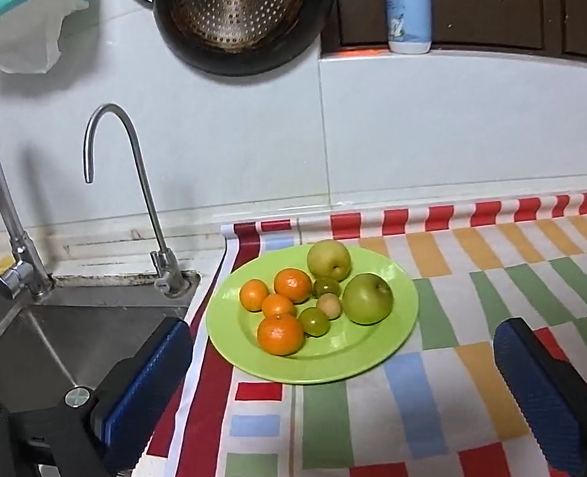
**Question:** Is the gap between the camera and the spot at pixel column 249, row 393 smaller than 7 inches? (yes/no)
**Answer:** no

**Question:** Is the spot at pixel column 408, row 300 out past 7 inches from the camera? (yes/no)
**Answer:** yes

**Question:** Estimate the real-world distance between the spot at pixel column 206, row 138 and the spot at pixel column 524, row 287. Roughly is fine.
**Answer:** around 18 inches

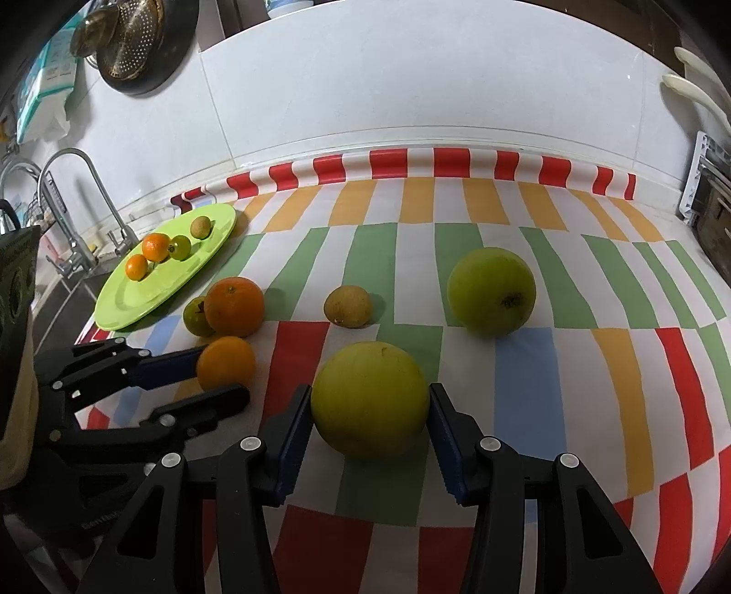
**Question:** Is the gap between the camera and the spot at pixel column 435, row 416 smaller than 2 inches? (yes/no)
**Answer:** no

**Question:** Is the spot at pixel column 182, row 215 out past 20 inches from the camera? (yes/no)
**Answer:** no

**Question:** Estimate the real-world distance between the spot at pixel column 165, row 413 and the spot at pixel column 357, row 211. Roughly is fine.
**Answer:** around 9 inches

